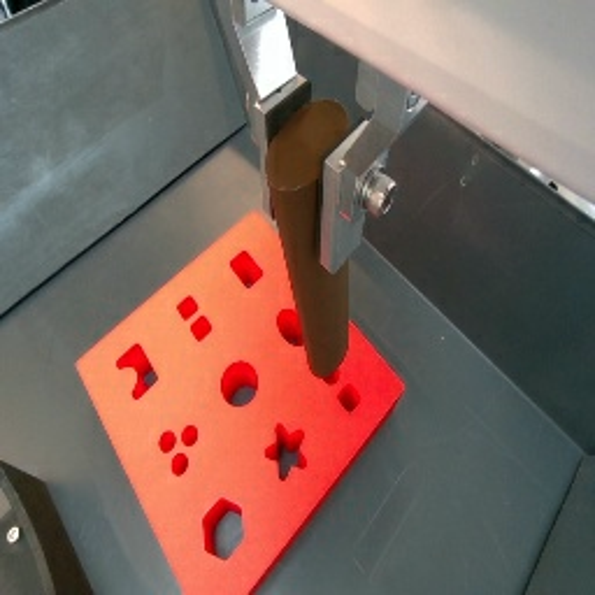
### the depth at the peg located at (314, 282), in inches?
6.5 in

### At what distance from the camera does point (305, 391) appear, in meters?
0.343 m

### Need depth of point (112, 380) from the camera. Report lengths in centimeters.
34.6 cm

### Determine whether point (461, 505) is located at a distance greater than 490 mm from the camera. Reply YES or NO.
NO

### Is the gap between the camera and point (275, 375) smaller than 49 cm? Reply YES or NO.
YES

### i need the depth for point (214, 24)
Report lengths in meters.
0.534 m

